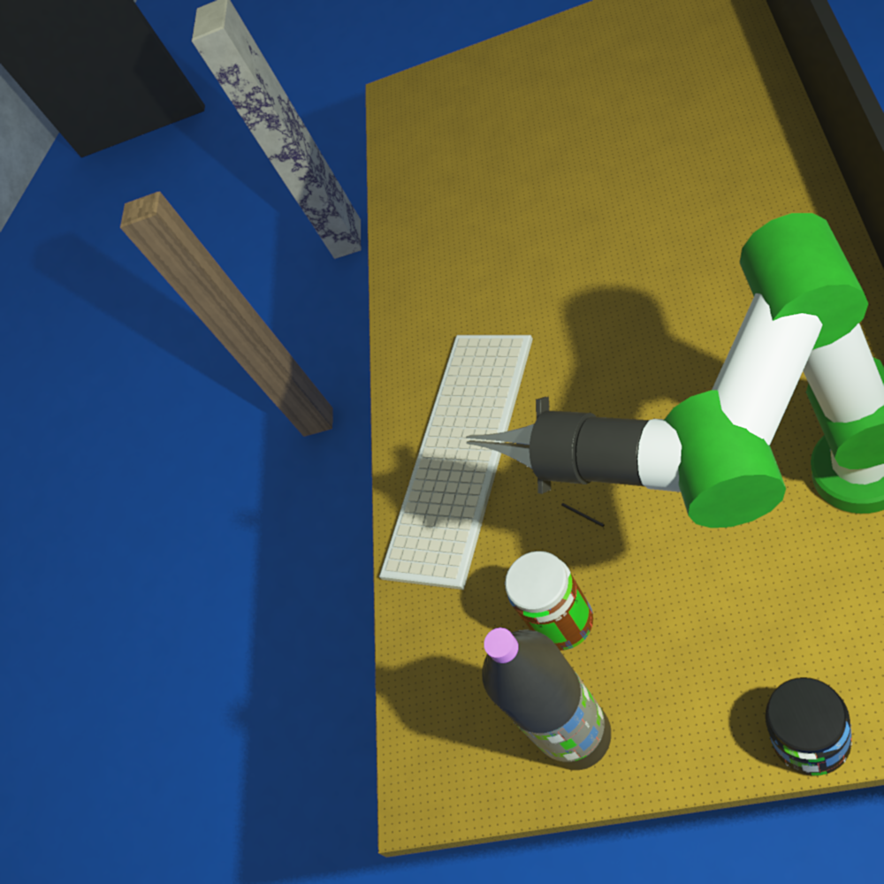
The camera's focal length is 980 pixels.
[request] Which has the lower depth value, the keyboard at x=454, y=466 or the bottle at x=545, y=697?
[reply] bottle
[request] Is the distance from the camera to the jar at x=809, y=726 smaller than the distance from the camera to the spot at pixel x=625, y=731?
[reply] Yes
[request] please estimate depth for the spot at pixel x=369, y=418
Measure in cm. No need to be exact.
[reply] 261
[request] Find the real distance, not the image one, between the keyboard at x=454, y=466 and the spot at pixel x=128, y=217. Measure in cm. No need to be exact.
[reply] 100
[request] Estimate depth: the spot at pixel x=128, y=217. Measure in cm. No need to be exact.
[reply] 202
[request] The spot at pixel x=804, y=758 or the spot at pixel x=108, y=869, which one's closer?
[reply] spot at pixel x=804, y=758
[request] I'd like the distance from the camera to the spot at pixel x=116, y=727. Measure in cm. No need to be exact.
[reply] 237
